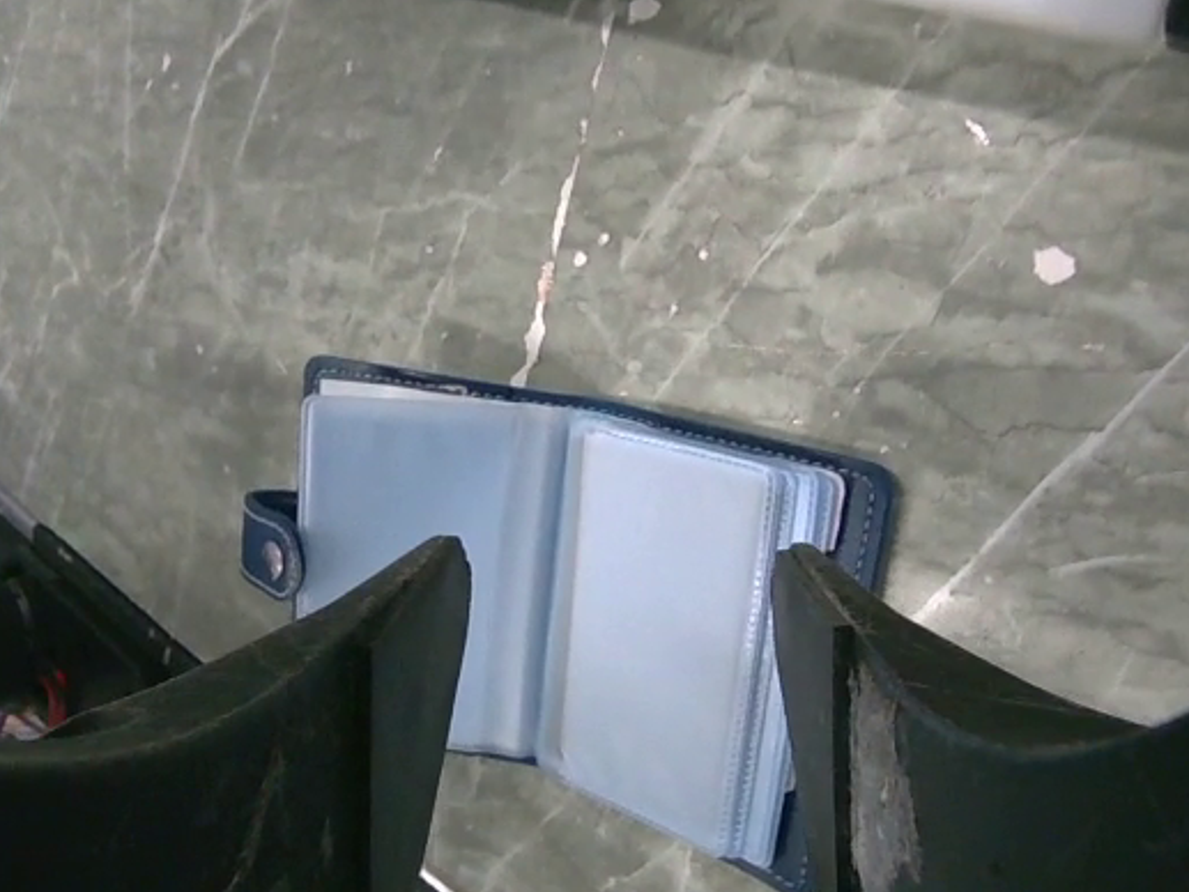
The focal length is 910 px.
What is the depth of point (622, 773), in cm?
22.2
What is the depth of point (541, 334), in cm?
23.7
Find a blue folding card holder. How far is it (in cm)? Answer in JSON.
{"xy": [624, 527], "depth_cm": 21.4}
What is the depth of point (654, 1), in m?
0.210
